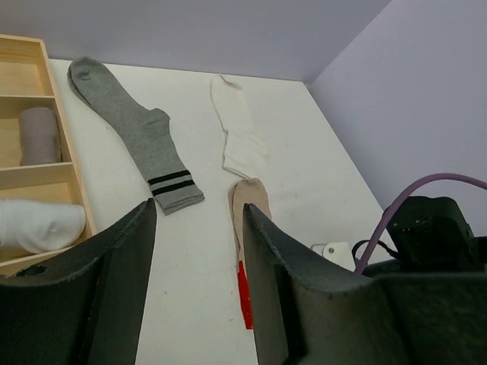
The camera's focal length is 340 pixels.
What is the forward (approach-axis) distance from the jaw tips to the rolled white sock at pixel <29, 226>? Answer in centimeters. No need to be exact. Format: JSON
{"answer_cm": 9}
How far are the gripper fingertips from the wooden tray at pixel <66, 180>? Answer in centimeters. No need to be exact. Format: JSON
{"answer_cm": 36}
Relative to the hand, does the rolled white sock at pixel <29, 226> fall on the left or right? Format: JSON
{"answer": "left"}
